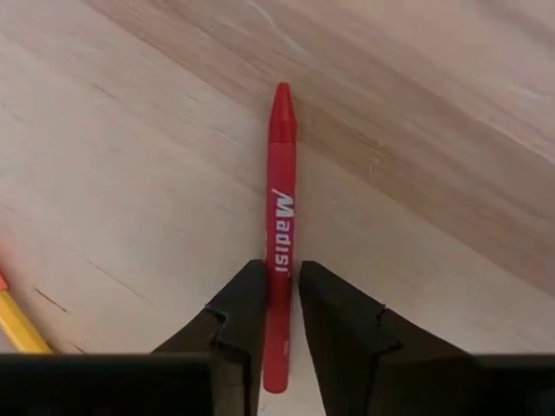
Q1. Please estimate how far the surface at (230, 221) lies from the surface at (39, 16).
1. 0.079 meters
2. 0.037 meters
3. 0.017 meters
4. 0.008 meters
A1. 1

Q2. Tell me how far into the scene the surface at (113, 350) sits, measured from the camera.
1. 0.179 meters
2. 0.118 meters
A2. 2

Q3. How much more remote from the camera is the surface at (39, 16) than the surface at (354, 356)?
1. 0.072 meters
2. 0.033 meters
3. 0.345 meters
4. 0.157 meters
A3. 2

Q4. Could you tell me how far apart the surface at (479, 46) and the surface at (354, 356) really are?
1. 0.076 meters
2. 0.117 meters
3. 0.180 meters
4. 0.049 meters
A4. 1

